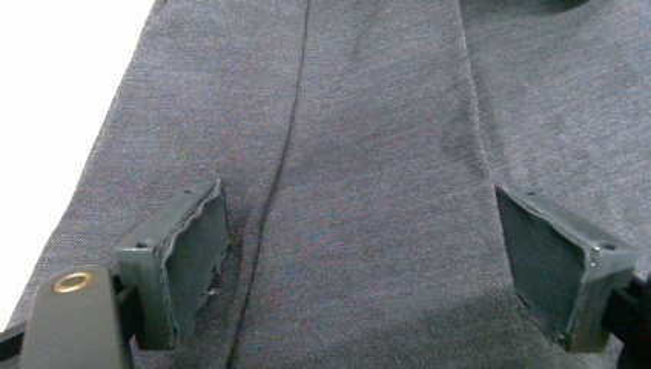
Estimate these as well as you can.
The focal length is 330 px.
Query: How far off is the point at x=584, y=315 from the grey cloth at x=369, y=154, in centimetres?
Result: 10 cm
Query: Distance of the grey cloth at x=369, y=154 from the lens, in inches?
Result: 6 in
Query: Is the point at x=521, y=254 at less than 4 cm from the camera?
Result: no
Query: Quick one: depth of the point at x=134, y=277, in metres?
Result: 0.07 m
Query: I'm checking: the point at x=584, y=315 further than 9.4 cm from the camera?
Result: no
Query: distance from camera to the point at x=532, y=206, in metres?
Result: 0.08 m
